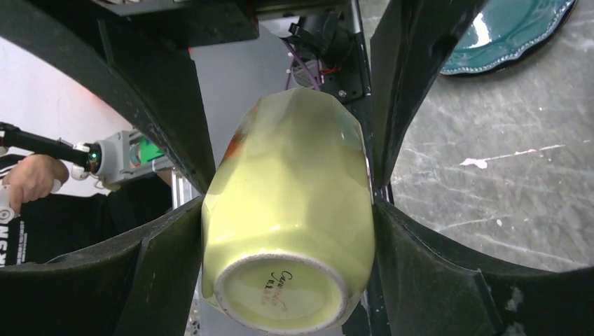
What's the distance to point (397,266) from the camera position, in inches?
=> 4.3 inches.
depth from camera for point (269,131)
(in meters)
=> 0.132 meters.
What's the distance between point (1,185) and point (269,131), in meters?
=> 1.023 meters.
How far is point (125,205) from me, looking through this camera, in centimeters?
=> 100.8 centimeters.
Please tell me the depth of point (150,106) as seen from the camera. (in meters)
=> 0.115 meters.
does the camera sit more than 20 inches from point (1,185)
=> Yes.
